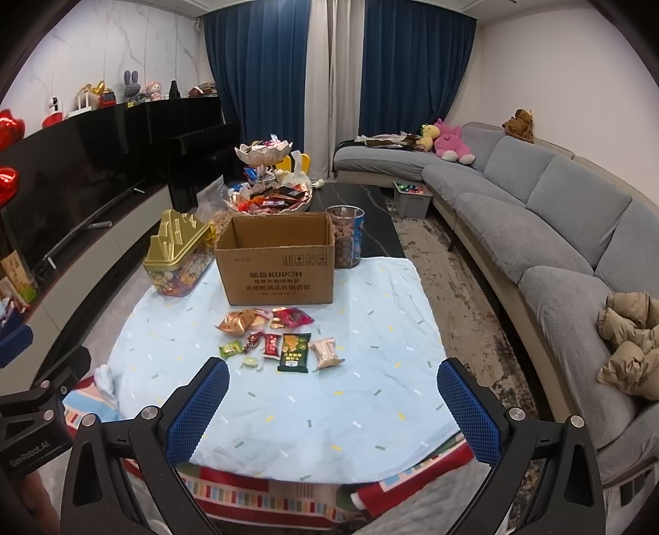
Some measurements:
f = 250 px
Need depth of the orange bag at (241, 321) from the camera.
=> around 455mm
Need depth of the dark green packet at (295, 352) from the camera.
=> around 440mm
Need depth of the beige packet at (325, 352) from the camera.
=> around 423mm
Need depth of the gold-lidded candy jar at (177, 255) from the camera.
=> around 514mm
Need depth of the open cardboard box at (278, 264) from the camera.
=> around 470mm
Need depth of point (162, 326) from the camera.
=> around 478mm
does the pale blue cloth at (330, 403) sit further than 900mm away from the lens
(yes/no)
=> no
